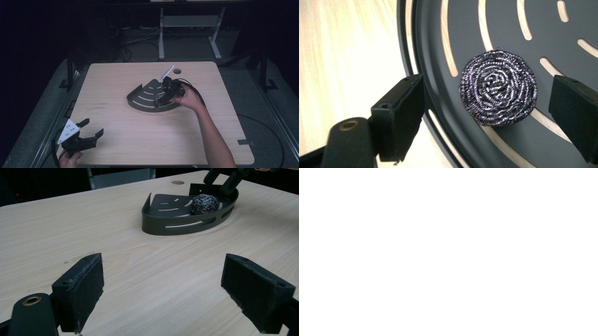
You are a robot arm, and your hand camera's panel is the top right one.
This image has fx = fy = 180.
Q1. Work out how far the steel wool scourer at column 499, row 86 is from the camera's viewpoint. (Unit: inches) No need to be exact. Answer in JSON.
A1. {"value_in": 5}

Q2. Width of the steel wool scourer at column 499, row 86 please. (Unit: inches) No need to be exact. Answer in JSON.
A2. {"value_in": 2}

Q3. Can you tell how far the slotted corner caddy at column 557, row 26 is from the camera? (Unit: inches) No need to be exact. Answer in JSON.
A3. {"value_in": 7}

